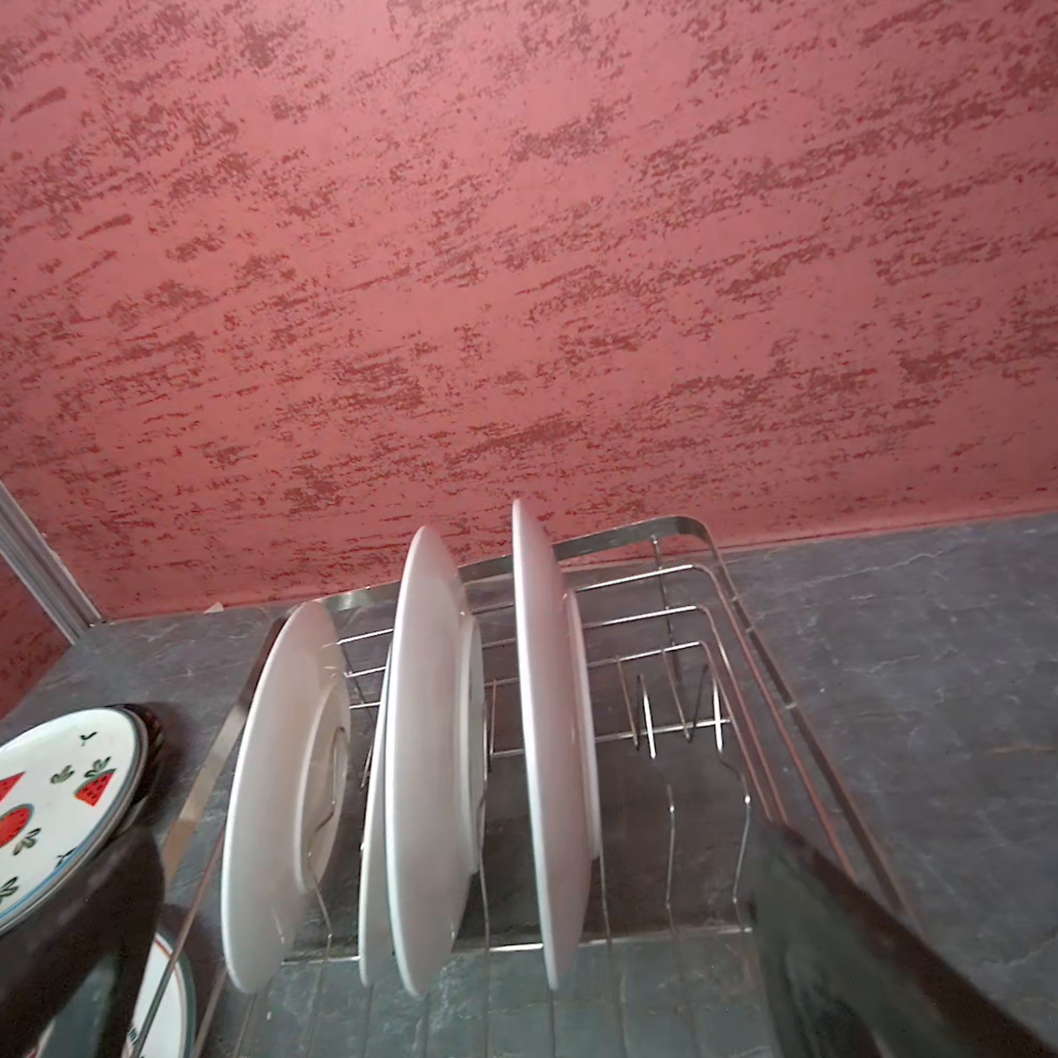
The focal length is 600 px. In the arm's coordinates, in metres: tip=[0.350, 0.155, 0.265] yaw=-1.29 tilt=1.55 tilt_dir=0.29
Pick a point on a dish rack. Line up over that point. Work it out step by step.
Dish rack: pixel (710, 751)
Going straight down, the gripper lands: below the image
Offset right in the image ~ 0.088 m
Offset up in the image ~ 0.207 m
Image right, in the arm's axes = (cos(yaw), sin(yaw)) = (cos(-1.29), sin(-1.29)) = (0.277, -0.961)
Image up, in the arm's axes = (-sin(yaw), cos(yaw)) = (0.961, 0.277)
Move = offset right * image right + offset up * image up = 0.088 * (0.277, -0.961) + 0.207 * (0.961, 0.277) = (0.223, -0.027) m
Target = tip + move = (0.350, 0.155) + (0.223, -0.027) = (0.573, 0.128) m
Distance to move = sqrt(0.223**2 + (-0.027)**2) = 0.225 m
Lined up already (within 0.02 m)? 0.225 >= 0.02, so no
